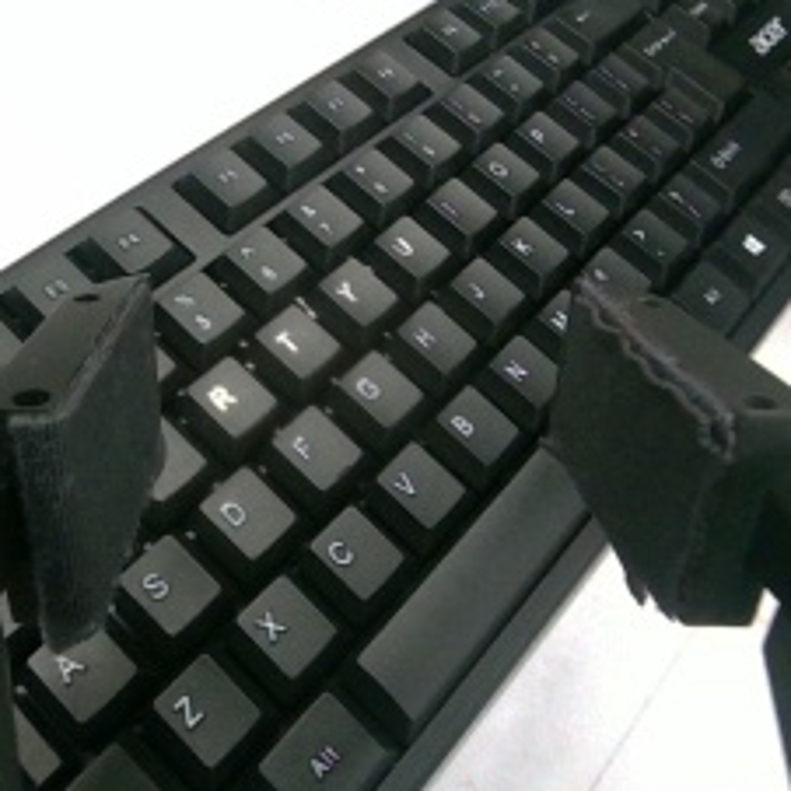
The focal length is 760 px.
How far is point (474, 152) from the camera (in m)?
0.19
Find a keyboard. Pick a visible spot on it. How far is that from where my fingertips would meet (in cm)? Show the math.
Where the fingertips would meet: at (341, 373), depth: about 10.8 cm
Keyboard: at (635, 134), depth: about 20.3 cm
Forward = object depth - fingertip depth = 20.3 - 10.8 = 9.5 cm
Right of the fingertips: about 8.3 cm
Down from the fingertips: about -6.8 cm
Straight-line distance = sqrt(forward^2 + right^2 + down^2) = sqrt(9.5^2 + 8.3^2 + (-6.8)^2) = 14.3 cm
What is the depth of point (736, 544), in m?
0.08
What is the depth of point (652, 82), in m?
0.21
